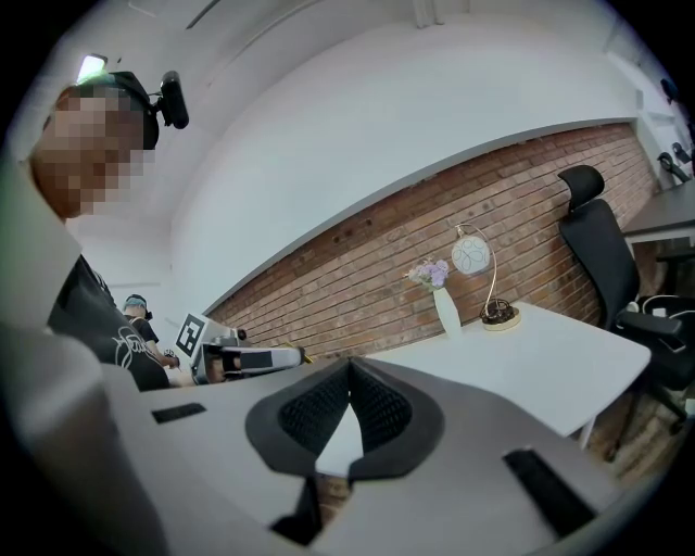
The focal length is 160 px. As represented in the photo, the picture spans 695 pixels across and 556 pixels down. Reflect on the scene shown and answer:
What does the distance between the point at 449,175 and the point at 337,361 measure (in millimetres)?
907

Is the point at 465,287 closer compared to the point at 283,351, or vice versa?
the point at 283,351

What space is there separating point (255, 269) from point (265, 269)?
13.9cm

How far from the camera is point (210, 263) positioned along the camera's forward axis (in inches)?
47.57

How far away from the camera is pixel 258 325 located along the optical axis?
1162 millimetres

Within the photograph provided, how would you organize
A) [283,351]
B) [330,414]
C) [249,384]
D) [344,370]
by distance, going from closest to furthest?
1. [249,384]
2. [330,414]
3. [344,370]
4. [283,351]

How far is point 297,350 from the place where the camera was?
0.198 m

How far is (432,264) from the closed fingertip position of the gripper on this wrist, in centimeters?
59.2

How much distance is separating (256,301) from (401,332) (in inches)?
41.19

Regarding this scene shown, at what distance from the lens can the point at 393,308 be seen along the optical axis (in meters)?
0.772

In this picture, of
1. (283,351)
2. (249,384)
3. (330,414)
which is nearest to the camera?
(249,384)

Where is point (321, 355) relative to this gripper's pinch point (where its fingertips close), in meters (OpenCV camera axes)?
(-0.156, 0.430, 0.833)

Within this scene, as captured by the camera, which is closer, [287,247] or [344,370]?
[344,370]

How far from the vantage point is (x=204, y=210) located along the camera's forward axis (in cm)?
126.3

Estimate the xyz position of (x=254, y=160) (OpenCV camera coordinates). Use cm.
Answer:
(-68.5, -85.1, 95.0)

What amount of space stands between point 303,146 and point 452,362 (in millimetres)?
1247

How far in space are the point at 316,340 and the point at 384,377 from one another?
0.958 meters

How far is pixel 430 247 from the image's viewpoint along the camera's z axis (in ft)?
2.291

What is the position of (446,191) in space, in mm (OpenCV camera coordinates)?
(461, -401, 653)

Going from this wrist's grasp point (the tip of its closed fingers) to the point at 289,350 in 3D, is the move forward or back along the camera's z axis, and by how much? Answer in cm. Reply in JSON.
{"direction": "forward", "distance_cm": 8.5}

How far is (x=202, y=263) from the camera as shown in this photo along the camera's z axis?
1280 millimetres

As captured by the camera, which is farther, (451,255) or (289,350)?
(451,255)

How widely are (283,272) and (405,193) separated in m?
0.852

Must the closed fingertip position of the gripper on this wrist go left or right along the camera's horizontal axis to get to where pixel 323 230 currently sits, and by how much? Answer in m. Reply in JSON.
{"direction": "left", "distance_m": 0.127}

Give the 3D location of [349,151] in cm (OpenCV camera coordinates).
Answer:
(0.2, -60.7, 68.1)

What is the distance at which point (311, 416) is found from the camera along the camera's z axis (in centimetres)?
6.6

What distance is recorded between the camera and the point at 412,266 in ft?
2.406
